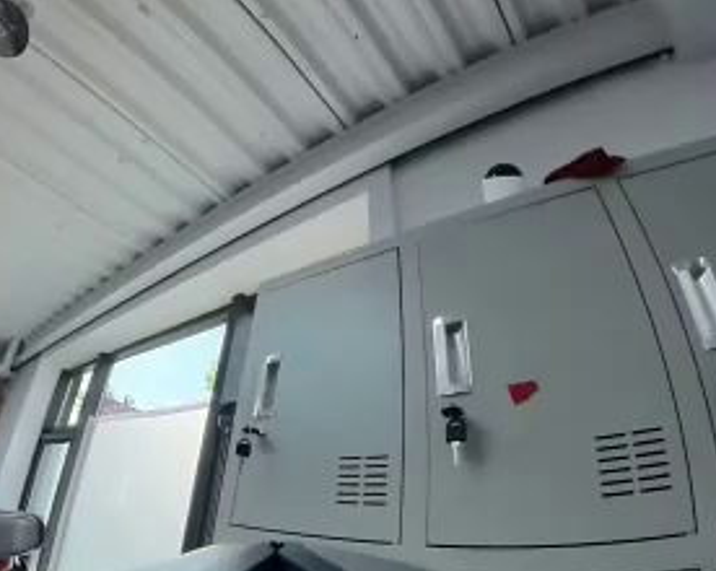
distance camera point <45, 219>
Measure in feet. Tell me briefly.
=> Roughly 6.5 ft.
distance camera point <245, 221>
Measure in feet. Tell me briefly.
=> Roughly 5.9 ft.
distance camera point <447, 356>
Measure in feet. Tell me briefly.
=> Roughly 1.6 ft.
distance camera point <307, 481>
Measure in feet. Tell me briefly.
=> Roughly 1.5 ft.
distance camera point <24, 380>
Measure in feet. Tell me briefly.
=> Roughly 10.3 ft.
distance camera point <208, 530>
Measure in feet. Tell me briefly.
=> Roughly 4.5 ft.
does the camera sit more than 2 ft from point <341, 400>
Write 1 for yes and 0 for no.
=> 0
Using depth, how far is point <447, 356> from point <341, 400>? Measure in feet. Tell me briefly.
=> Around 0.5 ft.
